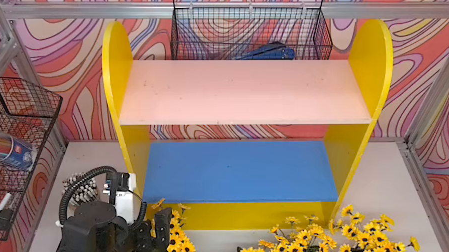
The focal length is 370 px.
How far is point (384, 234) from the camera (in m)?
0.852
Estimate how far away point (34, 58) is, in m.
1.018
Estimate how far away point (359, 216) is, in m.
0.862
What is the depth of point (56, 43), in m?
0.988
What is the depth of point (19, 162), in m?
0.778
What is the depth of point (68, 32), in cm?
96.9
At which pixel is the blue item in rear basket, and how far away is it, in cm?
(278, 50), 87.8 cm
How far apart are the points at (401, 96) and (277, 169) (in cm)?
51.0
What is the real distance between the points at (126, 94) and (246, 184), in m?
0.365
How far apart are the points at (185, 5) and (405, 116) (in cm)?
78.6
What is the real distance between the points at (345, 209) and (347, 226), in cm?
5.5
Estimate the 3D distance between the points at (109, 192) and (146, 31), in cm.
57.9
